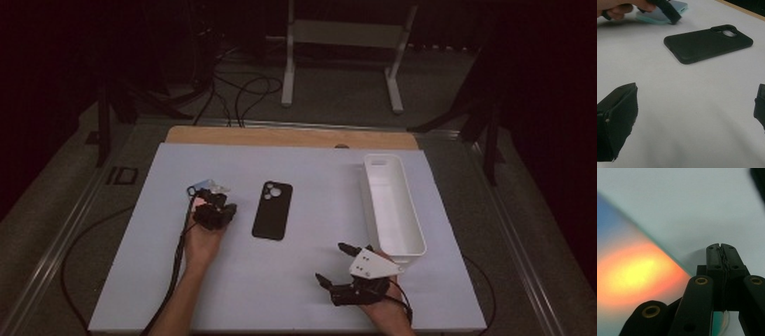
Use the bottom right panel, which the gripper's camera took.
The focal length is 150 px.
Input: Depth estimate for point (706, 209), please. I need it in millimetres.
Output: Point (706, 209) sits about 131 millimetres away.
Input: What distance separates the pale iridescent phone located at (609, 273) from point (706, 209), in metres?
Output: ~0.089 metres
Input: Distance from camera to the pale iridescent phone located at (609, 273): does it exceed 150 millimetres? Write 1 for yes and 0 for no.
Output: 0
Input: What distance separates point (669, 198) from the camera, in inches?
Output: Maybe 5.4 inches.
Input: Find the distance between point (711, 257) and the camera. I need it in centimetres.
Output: The depth is 8.4 centimetres.
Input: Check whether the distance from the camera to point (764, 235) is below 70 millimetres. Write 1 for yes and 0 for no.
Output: 0
